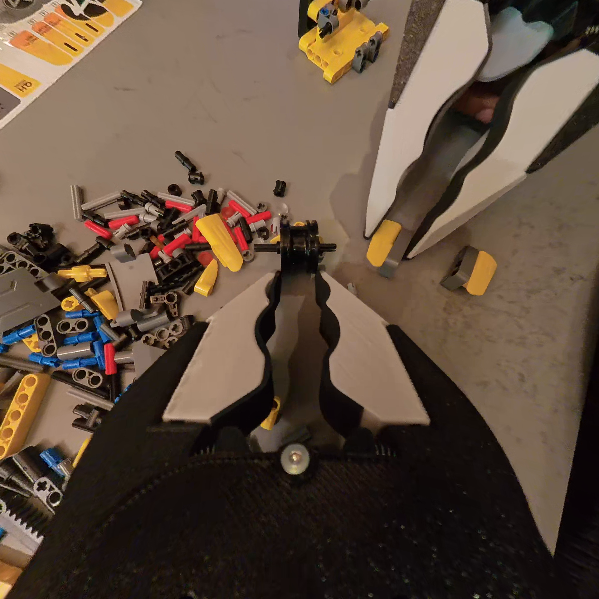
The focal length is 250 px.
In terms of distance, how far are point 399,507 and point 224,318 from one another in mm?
76

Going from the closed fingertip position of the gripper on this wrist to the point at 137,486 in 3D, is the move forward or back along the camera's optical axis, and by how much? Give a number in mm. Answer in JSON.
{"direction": "back", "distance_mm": 102}

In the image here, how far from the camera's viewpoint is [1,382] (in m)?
0.127

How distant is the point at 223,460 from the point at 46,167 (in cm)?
21.5

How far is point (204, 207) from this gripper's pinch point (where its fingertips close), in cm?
7.3

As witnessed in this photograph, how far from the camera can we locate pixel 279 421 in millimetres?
138

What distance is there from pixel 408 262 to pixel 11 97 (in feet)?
0.933

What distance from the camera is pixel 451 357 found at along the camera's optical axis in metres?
0.152

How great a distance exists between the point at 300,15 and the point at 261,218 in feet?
0.515

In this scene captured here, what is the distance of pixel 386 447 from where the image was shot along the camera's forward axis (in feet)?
0.202

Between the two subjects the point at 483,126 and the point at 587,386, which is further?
the point at 483,126

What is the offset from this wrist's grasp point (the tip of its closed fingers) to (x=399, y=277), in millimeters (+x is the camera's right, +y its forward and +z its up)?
(64, 8, 0)

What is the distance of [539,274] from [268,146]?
0.666 feet

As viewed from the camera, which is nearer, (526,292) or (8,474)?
(8,474)

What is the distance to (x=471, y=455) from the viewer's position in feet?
0.185

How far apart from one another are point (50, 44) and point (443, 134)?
28.9 cm

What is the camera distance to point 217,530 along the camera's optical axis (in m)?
0.043

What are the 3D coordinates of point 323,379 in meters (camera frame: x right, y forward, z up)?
(0.007, 0.075, -0.024)

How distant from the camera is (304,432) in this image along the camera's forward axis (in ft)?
0.433

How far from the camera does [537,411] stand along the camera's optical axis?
148 mm

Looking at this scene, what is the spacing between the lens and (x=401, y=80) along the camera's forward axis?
4.51 inches

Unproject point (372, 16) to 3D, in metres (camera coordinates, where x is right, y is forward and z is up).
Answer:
(0.060, 0.207, 0.233)

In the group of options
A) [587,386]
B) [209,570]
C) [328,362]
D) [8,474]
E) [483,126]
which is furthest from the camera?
[483,126]

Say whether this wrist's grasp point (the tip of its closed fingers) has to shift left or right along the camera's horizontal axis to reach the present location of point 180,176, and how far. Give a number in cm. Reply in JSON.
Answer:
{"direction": "left", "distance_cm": 7.8}

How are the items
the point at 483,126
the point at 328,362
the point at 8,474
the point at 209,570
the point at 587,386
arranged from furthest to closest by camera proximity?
the point at 483,126 → the point at 587,386 → the point at 8,474 → the point at 328,362 → the point at 209,570

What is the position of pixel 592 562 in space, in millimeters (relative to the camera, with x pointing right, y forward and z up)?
(144, 124, -130)

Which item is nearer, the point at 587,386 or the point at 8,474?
the point at 8,474
